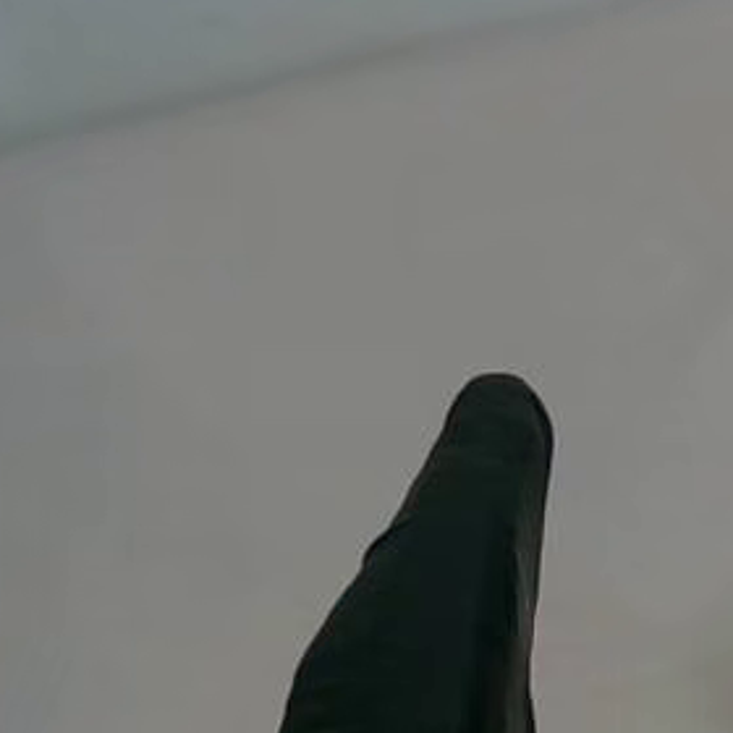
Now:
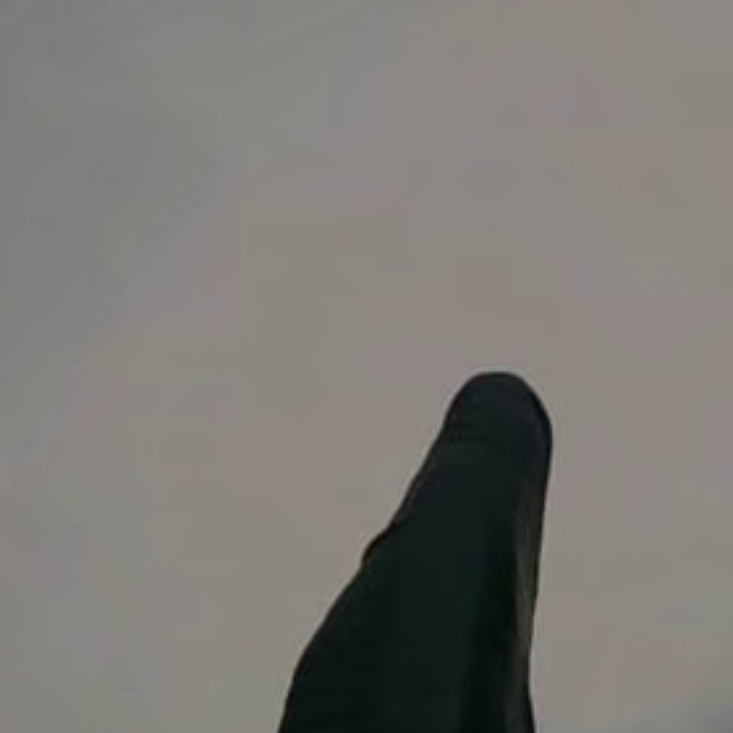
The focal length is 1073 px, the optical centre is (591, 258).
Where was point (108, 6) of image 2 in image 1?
[32, 200]
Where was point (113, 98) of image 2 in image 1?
[55, 344]
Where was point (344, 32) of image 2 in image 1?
[348, 227]
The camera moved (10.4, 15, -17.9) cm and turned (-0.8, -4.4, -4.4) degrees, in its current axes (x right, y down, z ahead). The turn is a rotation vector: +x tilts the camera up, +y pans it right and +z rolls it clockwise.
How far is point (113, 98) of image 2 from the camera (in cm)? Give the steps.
In image 1: (55, 344)
Lens distortion: small
With the camera's turn undone = (55, 344) rotated by (0.8, 4.4, 4.4) degrees = (150, 289)
Disparity in y = 289 − 98 = 191 px
Pixels from centre = 289 − 258 = 31 px
Depth = (focal length × move down − pixels from centre × move ahead) ÷ disparity = (1073 × 15 − 31 × (-17.9)) ÷ 191 = (16095 − (-554.9)) ÷ 191 = 16649.9 ÷ 191 = 87.2 cm
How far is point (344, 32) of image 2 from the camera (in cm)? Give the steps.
In image 1: (348, 227)
Lens distortion: small
With the camera's turn undone = (348, 227) rotated by (0.8, 4.4, 4.4) degrees = (437, 197)
Disparity in y = 197 − 32 = 165 px
Pixels from centre = 197 − 258 = -61 px
Depth = (focal length × move down − pixels from centre × move ahead) ÷ disparity = (1073 × 15 − (-61) × (-17.9)) ÷ 165 = (16095 − 1091.9) ÷ 165 = 15003.1 ÷ 165 = 90.9 cm
